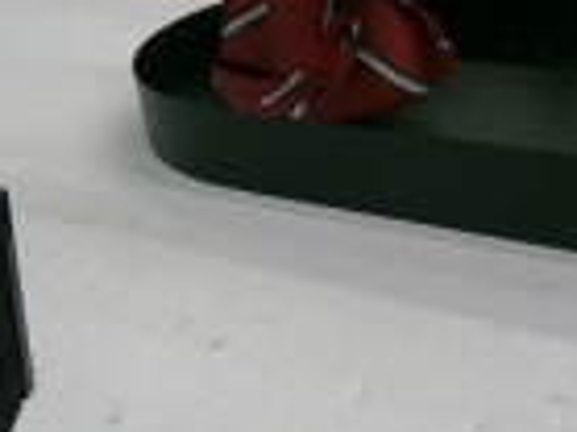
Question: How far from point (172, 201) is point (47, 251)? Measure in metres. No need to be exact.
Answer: 0.04

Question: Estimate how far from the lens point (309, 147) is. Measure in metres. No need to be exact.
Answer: 0.28

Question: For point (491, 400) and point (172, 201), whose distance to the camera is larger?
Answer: point (172, 201)

